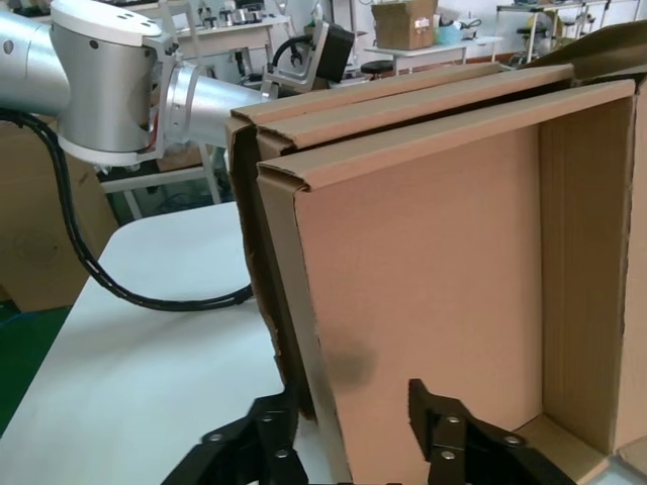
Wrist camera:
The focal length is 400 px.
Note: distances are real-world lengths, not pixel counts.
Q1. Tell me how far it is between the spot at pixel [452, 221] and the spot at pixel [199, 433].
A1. Approximately 27.0 centimeters.

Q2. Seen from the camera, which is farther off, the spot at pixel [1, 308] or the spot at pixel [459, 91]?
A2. The spot at pixel [1, 308], by depth.

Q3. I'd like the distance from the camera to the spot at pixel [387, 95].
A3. It's 21.1 centimeters away.

